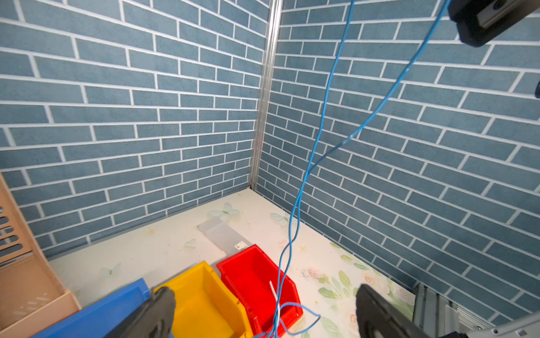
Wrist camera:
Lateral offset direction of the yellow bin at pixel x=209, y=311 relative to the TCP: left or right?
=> Easy: left.
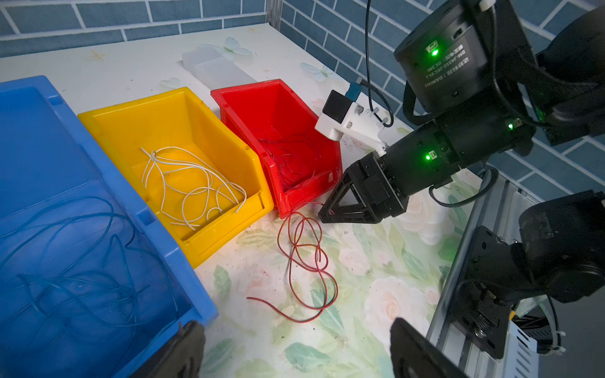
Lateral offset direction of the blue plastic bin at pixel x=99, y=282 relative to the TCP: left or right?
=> Easy: left.
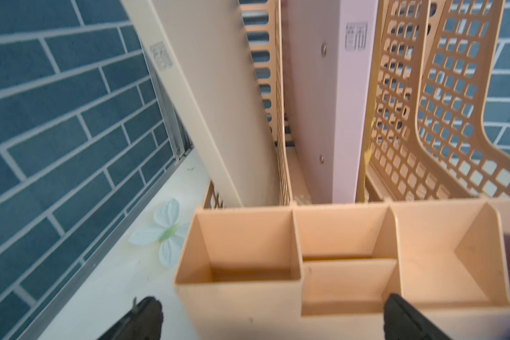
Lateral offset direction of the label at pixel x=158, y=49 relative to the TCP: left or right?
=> Easy: left.
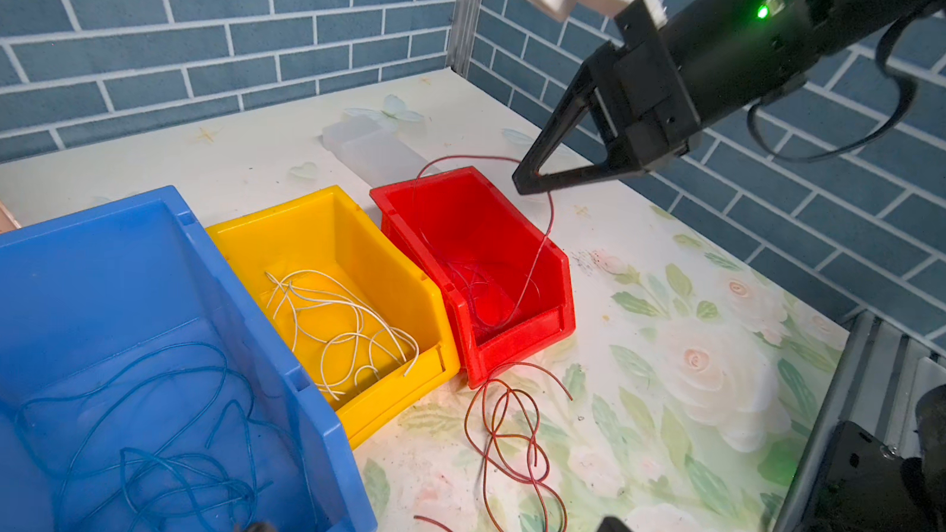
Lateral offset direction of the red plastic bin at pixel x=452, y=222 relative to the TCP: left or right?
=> Easy: right.
